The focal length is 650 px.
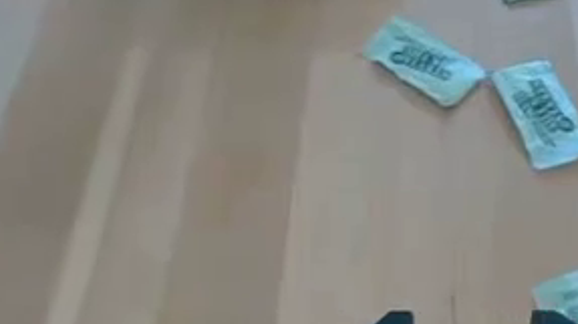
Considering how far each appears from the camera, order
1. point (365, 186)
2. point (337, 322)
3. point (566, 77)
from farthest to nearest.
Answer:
point (566, 77)
point (365, 186)
point (337, 322)

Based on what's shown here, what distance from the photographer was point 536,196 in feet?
0.953

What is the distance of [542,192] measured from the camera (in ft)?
0.956

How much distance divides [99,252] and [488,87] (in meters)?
0.201

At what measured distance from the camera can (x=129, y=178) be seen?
0.313 metres

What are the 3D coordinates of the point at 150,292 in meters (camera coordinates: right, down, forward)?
(-0.057, 0.055, 0.281)

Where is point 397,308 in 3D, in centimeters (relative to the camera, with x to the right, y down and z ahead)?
(4.6, 6.2, 26.7)

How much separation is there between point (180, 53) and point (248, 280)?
133 millimetres

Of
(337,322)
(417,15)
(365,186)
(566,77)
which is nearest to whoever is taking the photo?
(337,322)

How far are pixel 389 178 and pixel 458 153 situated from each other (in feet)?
0.118

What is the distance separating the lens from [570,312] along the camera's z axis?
258mm

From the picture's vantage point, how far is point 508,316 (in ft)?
0.853

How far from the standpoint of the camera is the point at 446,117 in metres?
0.318

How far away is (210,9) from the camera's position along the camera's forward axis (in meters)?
0.368

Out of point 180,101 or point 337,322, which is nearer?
point 337,322

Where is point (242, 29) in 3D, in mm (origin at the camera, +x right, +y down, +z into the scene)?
(-22, -69, 359)

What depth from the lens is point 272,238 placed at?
0.290m

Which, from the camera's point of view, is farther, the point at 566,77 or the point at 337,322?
the point at 566,77

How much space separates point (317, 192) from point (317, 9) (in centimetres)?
11.5

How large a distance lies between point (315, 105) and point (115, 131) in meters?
0.095

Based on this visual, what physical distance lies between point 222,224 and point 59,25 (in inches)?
5.90

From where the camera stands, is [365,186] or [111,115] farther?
[111,115]

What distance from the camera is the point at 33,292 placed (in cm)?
28.5
